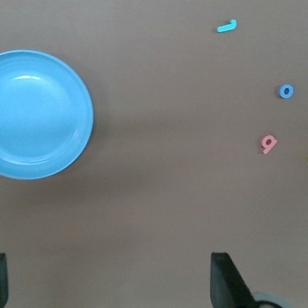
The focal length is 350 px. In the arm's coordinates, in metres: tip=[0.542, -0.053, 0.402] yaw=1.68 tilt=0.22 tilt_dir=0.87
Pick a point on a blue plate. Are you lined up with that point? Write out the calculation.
Blue plate: at (24, 114)
Spot straight below the gripper: (87, 110)
Gap right in the image ≈ -0.097 m
Gap up in the image ≈ -0.004 m
Image right, in the arm's axes = (cos(yaw), sin(yaw)) = (cos(1.68), sin(1.68)) = (-0.109, 0.994)
Image up, in the arm's axes = (-sin(yaw), cos(yaw)) = (-0.994, -0.109)
Move = gap right · image right + gap up · image up = -0.097 · (-0.109, 0.994) + (-0.004) · (-0.994, -0.109) = (0.015, -0.096) m
Goal = tip + move = (0.542, -0.053) + (0.015, -0.096) = (0.557, -0.149) m
Length of the move = √(0.015² + (-0.096)²) = 0.097 m
Lined up (within 0.02 m)? 0.097 ≥ 0.02, so no
